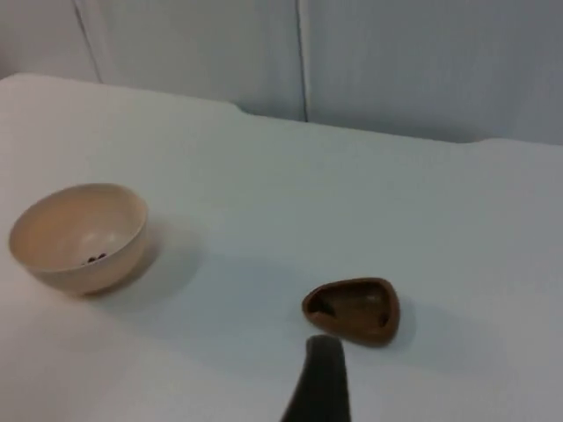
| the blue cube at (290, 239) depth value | Can't see any blue cube |
| the bowl at (75, 229) range from camera | 638 millimeters |
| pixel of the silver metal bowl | No silver metal bowl in view |
